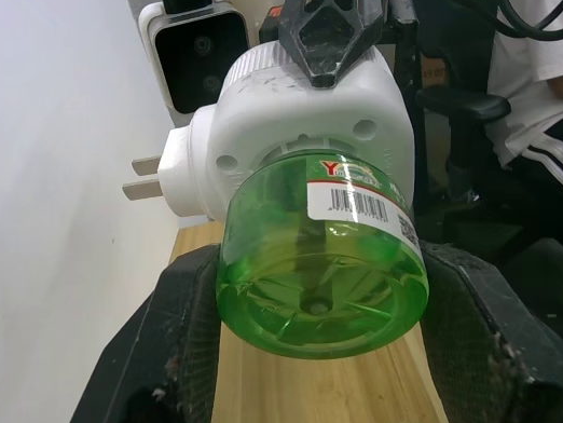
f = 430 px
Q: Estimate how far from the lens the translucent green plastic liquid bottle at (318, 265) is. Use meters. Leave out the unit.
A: 0.077
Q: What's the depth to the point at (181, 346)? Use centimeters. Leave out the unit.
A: 6.3
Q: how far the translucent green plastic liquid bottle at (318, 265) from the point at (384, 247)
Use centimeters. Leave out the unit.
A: 1.2
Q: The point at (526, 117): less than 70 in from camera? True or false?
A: true
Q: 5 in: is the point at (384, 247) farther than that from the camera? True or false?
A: false
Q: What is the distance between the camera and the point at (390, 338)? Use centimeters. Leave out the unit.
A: 9.0
